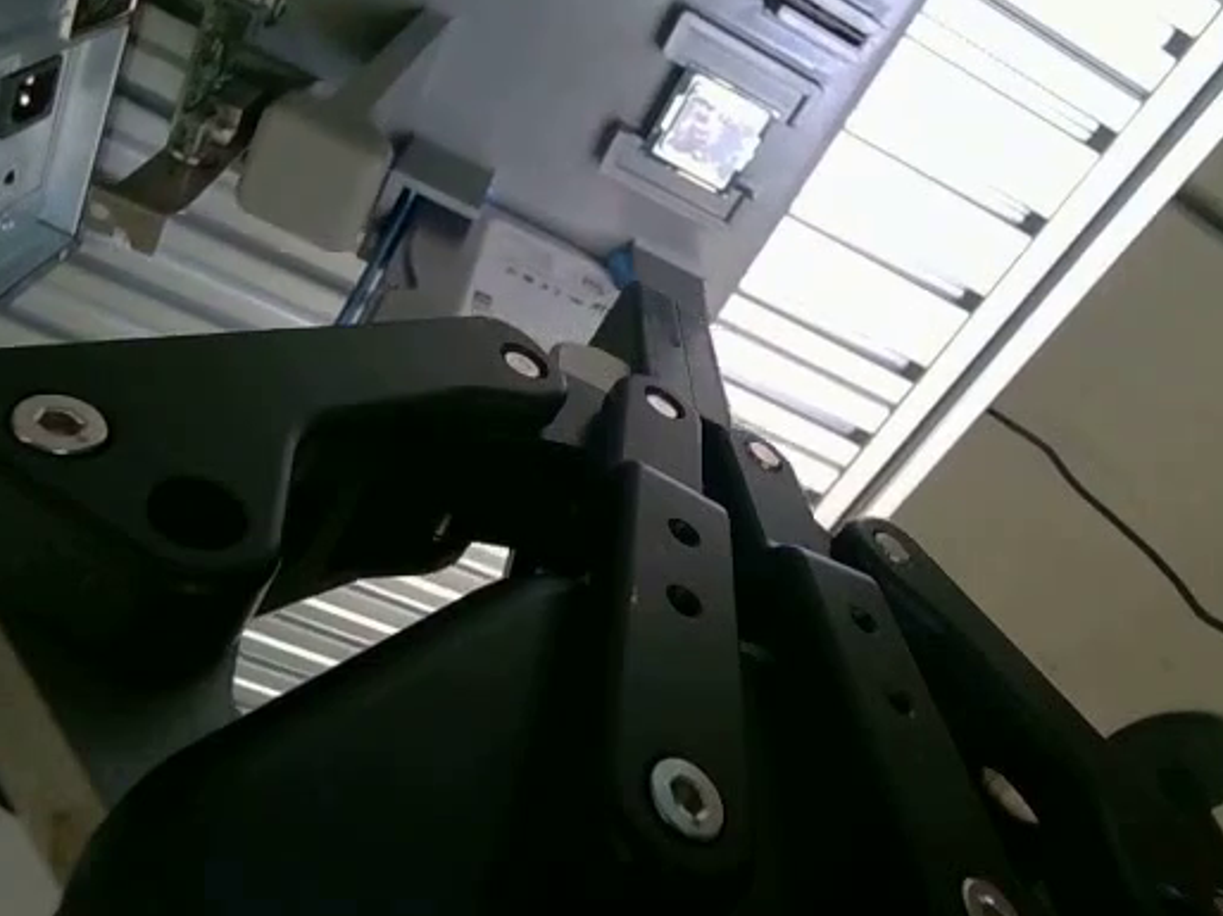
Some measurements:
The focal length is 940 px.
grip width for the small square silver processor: 3.5 centimeters
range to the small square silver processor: 33.6 centimeters
